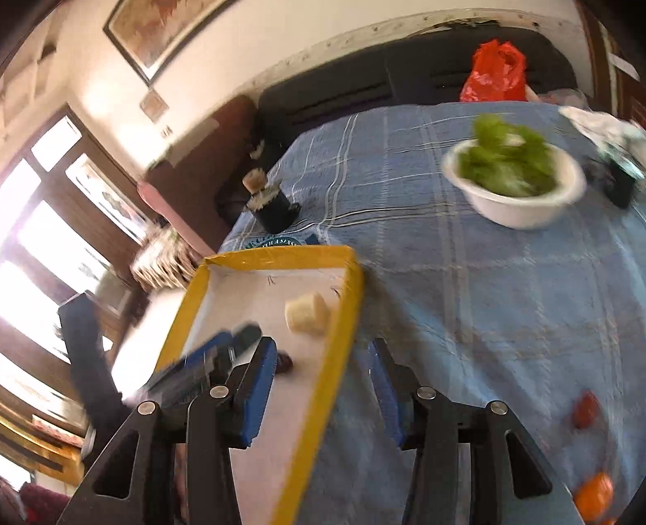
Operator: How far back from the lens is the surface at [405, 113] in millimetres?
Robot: about 430 mm
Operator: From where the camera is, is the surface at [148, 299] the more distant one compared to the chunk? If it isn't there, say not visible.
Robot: yes
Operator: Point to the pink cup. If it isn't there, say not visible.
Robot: not visible
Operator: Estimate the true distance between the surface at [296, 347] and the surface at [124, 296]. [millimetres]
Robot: about 3104 mm
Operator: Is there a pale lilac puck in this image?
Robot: no
